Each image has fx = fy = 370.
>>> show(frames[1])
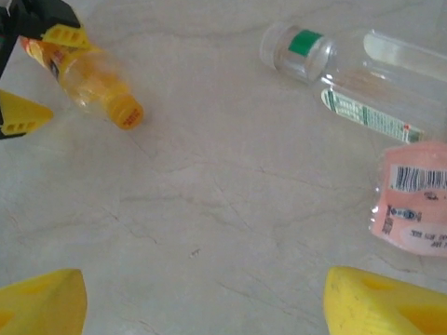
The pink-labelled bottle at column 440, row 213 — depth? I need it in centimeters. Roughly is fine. 21 centimeters
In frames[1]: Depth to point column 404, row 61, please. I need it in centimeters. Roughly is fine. 28 centimeters
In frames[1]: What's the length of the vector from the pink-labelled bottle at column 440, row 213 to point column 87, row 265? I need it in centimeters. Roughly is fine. 29 centimeters
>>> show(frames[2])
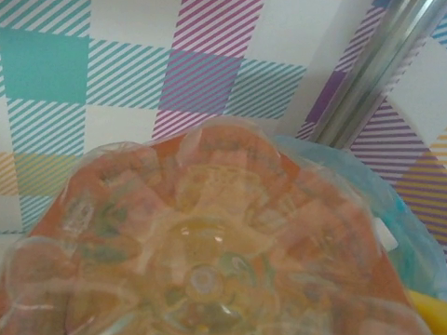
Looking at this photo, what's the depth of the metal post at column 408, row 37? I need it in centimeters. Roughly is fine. 42 centimeters
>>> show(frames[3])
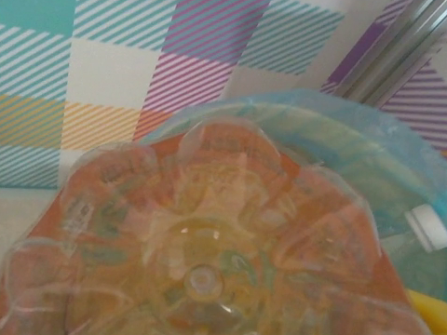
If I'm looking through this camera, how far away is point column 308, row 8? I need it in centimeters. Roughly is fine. 36 centimeters
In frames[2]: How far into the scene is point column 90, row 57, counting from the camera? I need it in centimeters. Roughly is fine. 38 centimeters
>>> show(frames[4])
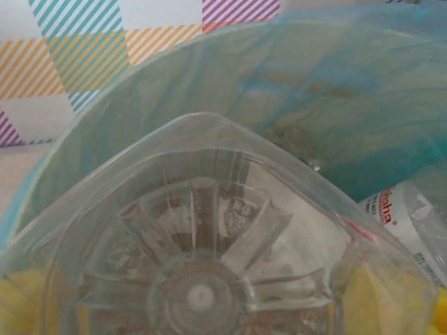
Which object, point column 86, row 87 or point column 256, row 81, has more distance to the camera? point column 86, row 87
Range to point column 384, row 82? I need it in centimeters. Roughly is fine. 21 centimeters
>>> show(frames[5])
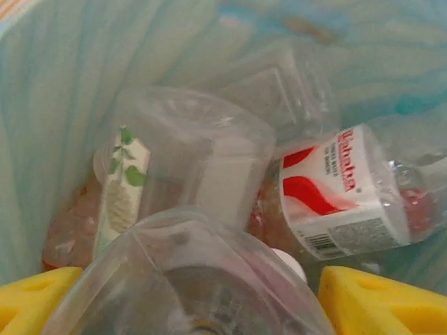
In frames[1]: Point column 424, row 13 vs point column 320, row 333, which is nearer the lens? point column 320, row 333
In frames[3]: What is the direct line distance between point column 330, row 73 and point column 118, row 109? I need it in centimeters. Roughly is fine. 26 centimeters
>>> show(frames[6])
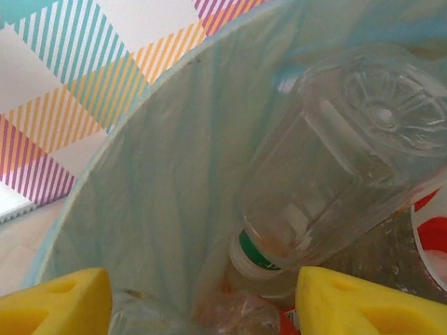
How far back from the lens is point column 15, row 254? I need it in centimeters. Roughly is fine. 51 centimeters
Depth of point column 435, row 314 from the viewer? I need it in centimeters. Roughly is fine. 7 centimeters
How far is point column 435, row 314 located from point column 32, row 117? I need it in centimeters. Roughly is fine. 46 centimeters
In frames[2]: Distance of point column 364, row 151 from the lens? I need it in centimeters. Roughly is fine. 51 centimeters
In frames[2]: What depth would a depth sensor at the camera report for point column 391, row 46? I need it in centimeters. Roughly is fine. 43 centimeters
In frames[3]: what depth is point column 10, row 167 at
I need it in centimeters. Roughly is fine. 47 centimeters
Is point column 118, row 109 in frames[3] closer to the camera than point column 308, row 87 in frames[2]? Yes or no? yes
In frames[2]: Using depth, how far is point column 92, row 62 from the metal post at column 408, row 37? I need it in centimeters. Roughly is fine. 36 centimeters
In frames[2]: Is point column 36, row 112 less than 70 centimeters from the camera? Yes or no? yes
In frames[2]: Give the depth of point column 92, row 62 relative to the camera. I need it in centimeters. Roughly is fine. 39 centimeters
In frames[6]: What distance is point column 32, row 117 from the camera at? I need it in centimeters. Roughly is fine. 43 centimeters
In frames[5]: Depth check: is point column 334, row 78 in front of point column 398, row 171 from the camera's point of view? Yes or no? no
